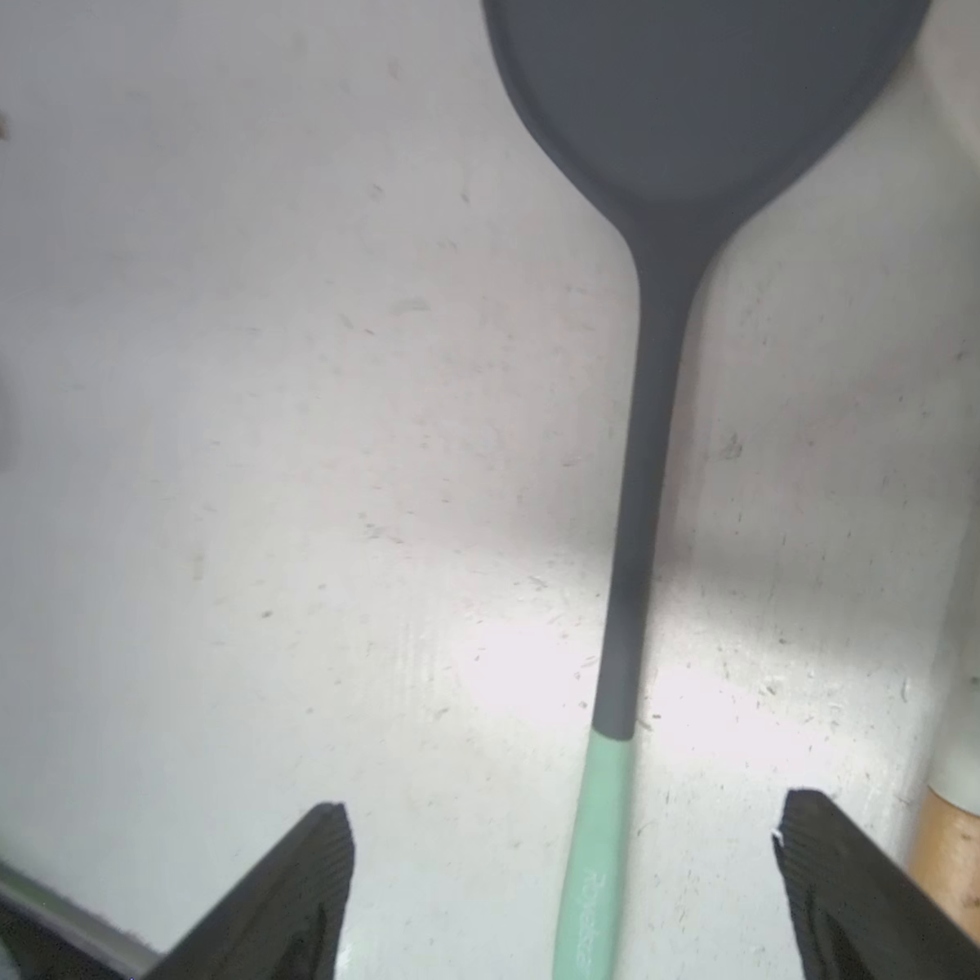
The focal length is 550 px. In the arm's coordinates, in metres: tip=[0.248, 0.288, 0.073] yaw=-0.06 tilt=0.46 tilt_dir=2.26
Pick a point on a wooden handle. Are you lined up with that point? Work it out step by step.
Wooden handle: pixel (965, 875)
Going straight down, the gripper lands at: (599, 671)
Error right in the picture: about 0.086 m
Error up in the picture: about -0.030 m
Picture right, in the arm's axes = (cos(yaw), sin(yaw)) = (cos(-0.06), sin(-0.06)) = (0.998, -0.060)
Picture up, in the arm's axes = (-sin(yaw), cos(yaw)) = (0.060, 0.998)
Move = error right * picture right + error up * picture up = 0.086 * (0.998, -0.060) + (-0.030) * (0.060, 0.998) = (0.084, -0.035) m
New position = tip + move = (0.248, 0.288) + (0.084, -0.035) = (0.332, 0.253) m
Distance to move = sqrt(0.084^2 + (-0.035)^2) = 0.091 m
Lined up (within 0.02 m)? 0.091 >= 0.02, so no
